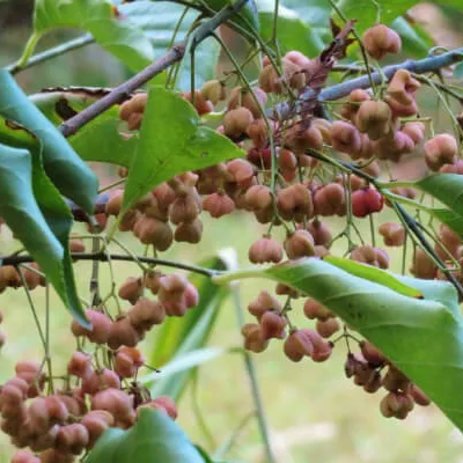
Between the point at x=352, y=10 and the point at x=73, y=397, the one lying at greater depth is the point at x=352, y=10.
The reddish fruit at x=116, y=405 appears at a camera distance of 43.1 centimeters.
The estimated depth of the point at x=167, y=119 from the camera is 41.2 centimeters.
Measured from the camera, the point at x=240, y=116 is 44.2 centimeters away.
The distance separating the point at x=240, y=116 and the reddish fruit at x=116, y=405 is roughly 8.6 centimeters.
The actual distance between the point at x=73, y=397 and the point at x=167, y=119 is close to 8.9 centimeters.
